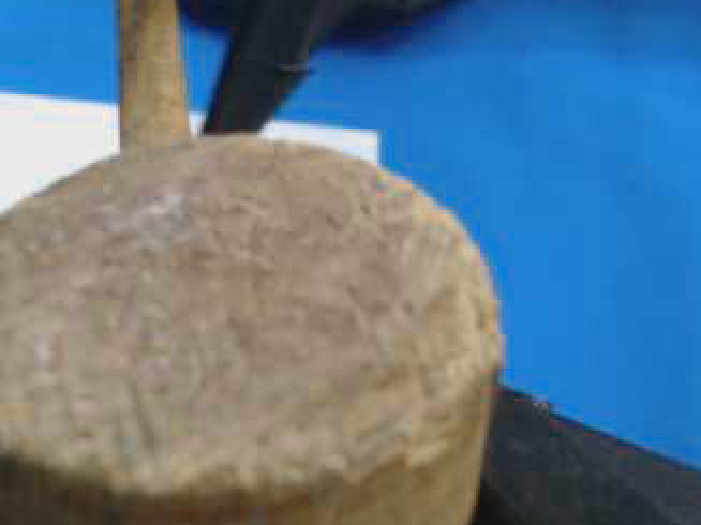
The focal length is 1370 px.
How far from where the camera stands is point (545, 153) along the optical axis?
0.567 metres

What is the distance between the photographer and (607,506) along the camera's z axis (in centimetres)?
12.0

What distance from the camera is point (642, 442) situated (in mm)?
124

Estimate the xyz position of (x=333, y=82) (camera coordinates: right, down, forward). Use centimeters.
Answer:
(-0.7, -7.6, 58.4)

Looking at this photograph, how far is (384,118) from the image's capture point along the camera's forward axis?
0.570 metres

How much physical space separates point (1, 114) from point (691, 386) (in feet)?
0.921

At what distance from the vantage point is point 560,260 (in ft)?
1.703

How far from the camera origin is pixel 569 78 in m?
0.608

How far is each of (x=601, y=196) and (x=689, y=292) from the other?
0.057 m

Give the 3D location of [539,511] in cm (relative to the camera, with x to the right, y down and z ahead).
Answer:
(1.6, 2.1, 11.7)

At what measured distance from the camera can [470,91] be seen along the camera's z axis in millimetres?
592

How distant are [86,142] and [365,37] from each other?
14.6 cm

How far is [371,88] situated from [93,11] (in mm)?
130

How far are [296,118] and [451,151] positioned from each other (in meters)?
0.064

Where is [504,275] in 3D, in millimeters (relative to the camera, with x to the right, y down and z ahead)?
(56, 5, 510)

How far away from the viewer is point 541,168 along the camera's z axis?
56.0 cm

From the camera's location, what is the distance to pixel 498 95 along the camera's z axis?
0.592 meters

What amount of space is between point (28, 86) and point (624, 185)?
0.803 feet
